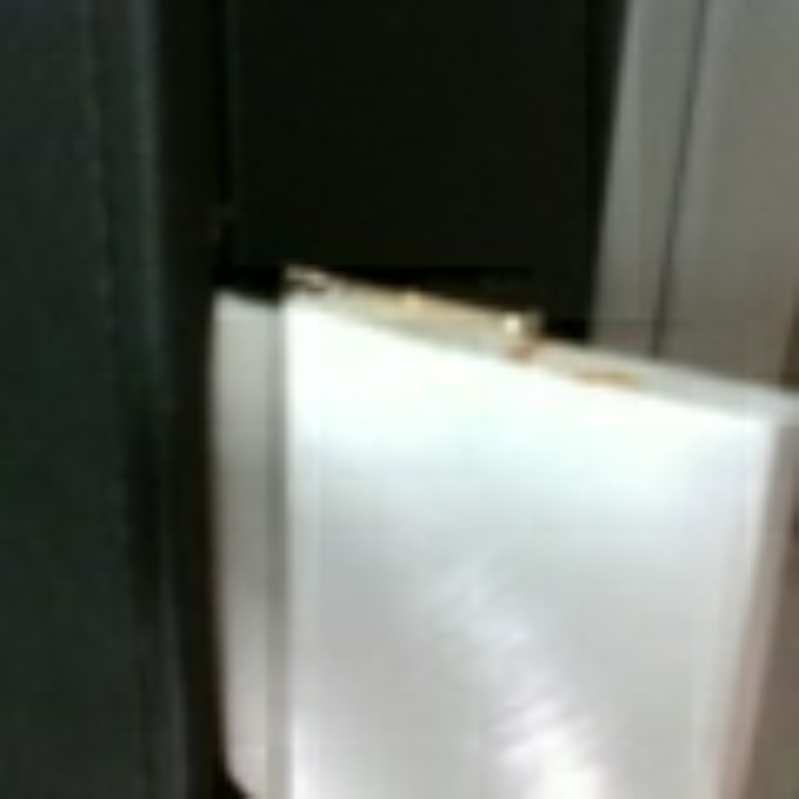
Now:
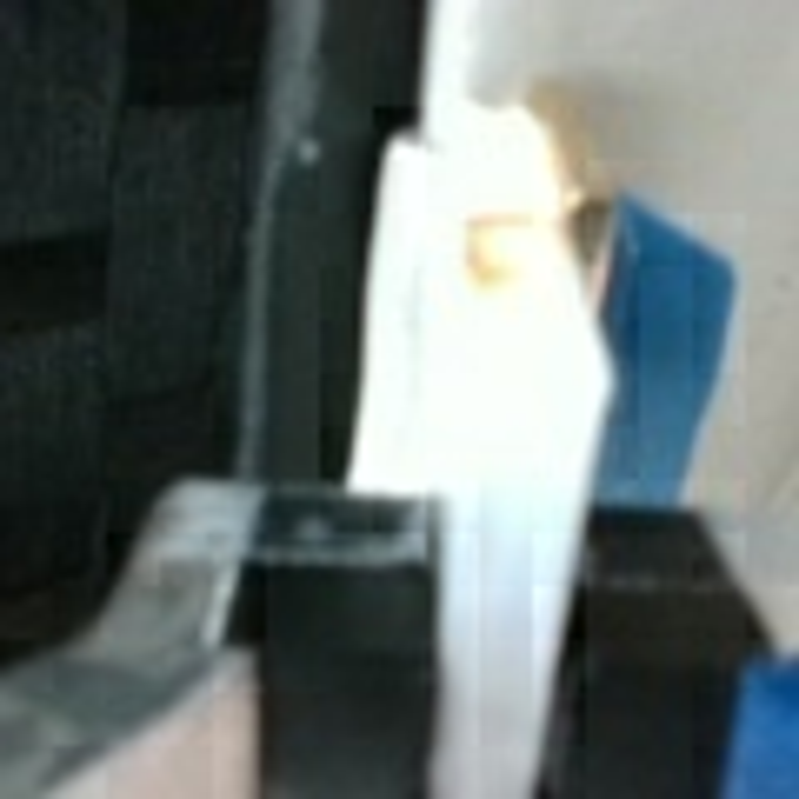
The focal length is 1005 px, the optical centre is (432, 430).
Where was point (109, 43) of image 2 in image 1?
out of view
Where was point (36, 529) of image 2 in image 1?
out of view
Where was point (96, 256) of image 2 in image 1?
out of view
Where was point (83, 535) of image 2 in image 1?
out of view
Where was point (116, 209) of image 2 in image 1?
out of view
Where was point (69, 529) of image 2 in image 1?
out of view
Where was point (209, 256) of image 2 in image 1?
out of view
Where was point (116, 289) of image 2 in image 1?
out of view
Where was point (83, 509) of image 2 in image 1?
out of view
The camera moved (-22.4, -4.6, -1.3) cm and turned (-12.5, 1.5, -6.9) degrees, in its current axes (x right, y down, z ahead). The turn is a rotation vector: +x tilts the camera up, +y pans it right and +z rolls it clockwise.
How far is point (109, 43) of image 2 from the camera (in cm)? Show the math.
Same point in image 1: out of view, so can't triangulate
Depth: about 23.7 cm
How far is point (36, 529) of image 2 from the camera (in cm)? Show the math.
Same point in image 1: out of view, so can't triangulate
Depth: about 31.4 cm
